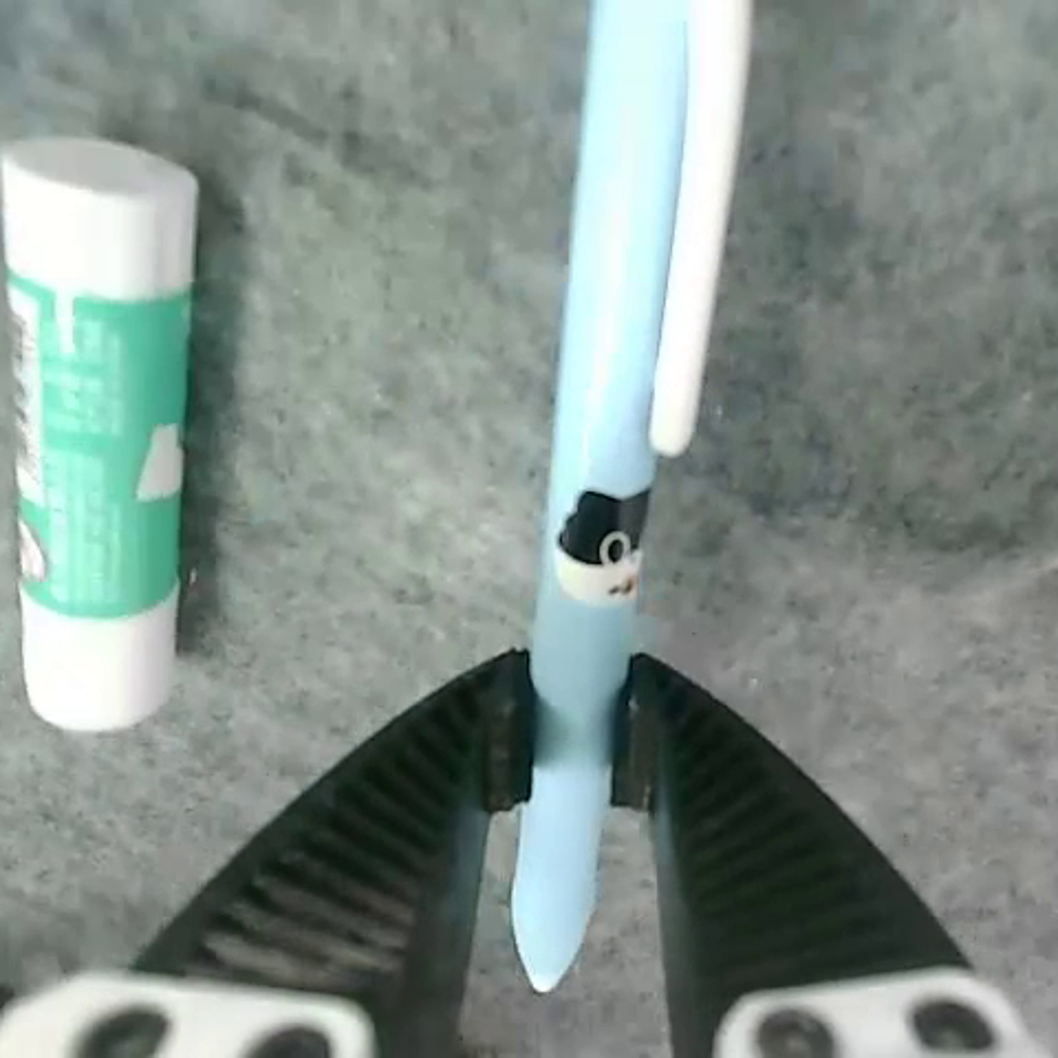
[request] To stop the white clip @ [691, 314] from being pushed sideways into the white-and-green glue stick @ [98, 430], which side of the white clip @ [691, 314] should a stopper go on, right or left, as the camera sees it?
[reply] left
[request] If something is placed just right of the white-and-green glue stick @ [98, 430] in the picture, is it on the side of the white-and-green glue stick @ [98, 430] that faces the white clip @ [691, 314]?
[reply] yes
